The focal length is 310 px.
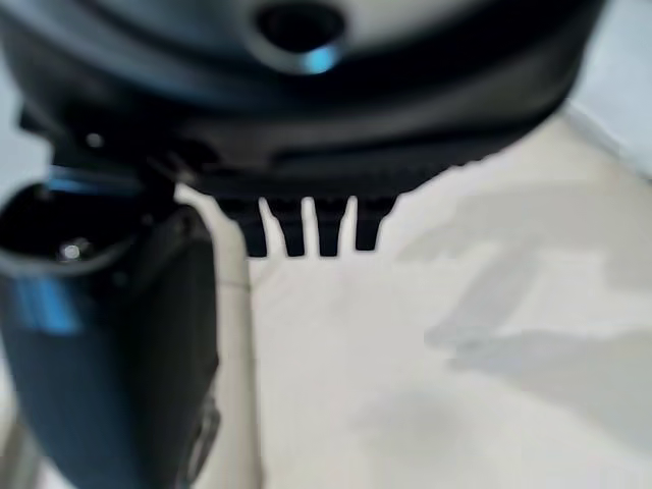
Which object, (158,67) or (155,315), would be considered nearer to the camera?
(158,67)

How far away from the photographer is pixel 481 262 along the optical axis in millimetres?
288

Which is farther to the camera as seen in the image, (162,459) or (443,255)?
(443,255)

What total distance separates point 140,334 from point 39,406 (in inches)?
1.22

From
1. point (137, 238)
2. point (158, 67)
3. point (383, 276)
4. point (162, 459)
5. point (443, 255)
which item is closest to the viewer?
point (158, 67)

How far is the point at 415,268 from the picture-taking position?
0.35 m

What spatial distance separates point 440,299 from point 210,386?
25.8 centimetres

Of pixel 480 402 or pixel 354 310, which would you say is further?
pixel 354 310

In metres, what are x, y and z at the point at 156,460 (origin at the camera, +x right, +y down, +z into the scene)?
(-0.050, 0.062, 0.092)

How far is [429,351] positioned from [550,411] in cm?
10.8

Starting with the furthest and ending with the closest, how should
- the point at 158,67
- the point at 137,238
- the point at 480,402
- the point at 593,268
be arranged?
1. the point at 480,402
2. the point at 593,268
3. the point at 137,238
4. the point at 158,67

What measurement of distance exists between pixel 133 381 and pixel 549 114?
11.1 cm

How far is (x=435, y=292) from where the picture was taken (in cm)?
32.0

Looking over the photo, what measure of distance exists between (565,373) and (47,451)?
27.9cm

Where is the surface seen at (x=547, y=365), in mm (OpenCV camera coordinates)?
(163, 80, 224)

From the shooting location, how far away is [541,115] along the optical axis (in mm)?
58

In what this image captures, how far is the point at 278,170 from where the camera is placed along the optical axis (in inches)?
2.64

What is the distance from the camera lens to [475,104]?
0.170ft

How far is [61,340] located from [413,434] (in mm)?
318

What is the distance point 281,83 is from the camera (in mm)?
48

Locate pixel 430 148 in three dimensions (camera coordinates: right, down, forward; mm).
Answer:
(21, -21, 61)

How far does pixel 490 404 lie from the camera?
24.9 centimetres

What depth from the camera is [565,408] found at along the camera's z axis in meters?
0.21
